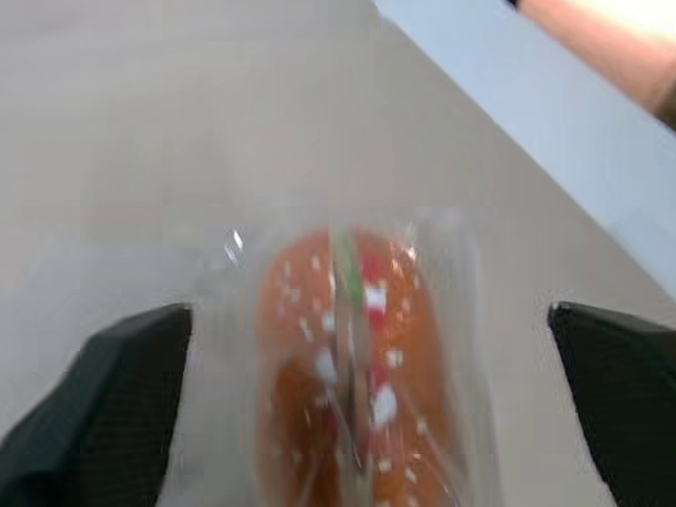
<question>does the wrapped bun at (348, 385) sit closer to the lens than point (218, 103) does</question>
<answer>Yep</answer>
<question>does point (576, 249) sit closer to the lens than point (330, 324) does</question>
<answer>Nope</answer>
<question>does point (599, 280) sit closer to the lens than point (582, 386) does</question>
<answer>Nope</answer>
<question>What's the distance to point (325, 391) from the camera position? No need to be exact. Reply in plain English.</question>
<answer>Point (325, 391) has a depth from the camera of 11 cm.</answer>
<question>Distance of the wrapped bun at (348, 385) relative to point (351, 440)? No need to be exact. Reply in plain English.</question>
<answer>The Euclidean distance from point (351, 440) to the wrapped bun at (348, 385) measures 1 cm.</answer>
